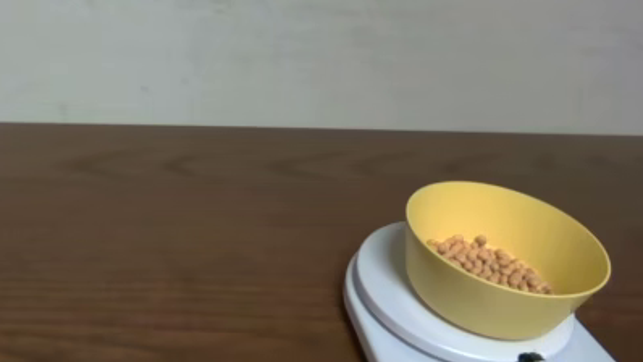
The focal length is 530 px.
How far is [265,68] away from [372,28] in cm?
12.8

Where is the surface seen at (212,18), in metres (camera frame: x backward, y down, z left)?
(-0.550, -0.170, 0.115)

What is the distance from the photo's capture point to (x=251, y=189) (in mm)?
486

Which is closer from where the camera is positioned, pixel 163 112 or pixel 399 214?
pixel 399 214

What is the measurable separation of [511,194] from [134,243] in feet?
0.893

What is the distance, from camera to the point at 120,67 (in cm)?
54.3

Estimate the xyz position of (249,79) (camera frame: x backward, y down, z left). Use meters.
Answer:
(-0.594, -0.113, 0.082)

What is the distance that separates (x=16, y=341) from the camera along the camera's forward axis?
28.1 centimetres

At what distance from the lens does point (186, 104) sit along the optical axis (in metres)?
0.584

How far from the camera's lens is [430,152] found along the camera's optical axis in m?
0.636

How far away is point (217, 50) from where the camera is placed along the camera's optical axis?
0.567 m

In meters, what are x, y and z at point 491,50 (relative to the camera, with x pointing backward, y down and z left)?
(-0.670, -0.156, -0.203)

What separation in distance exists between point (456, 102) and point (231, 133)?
29.0 cm

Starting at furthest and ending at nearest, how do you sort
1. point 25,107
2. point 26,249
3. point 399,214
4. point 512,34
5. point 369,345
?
point 512,34
point 25,107
point 399,214
point 26,249
point 369,345

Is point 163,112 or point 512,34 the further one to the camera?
point 512,34

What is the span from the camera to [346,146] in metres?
0.617

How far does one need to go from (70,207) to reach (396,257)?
0.861ft

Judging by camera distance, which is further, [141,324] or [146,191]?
[146,191]

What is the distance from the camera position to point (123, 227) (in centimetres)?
40.0

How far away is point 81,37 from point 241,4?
16.8cm

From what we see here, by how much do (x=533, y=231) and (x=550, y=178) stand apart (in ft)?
0.943

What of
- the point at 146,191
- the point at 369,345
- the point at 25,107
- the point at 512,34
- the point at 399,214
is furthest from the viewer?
the point at 512,34

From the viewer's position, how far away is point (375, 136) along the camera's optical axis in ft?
2.153
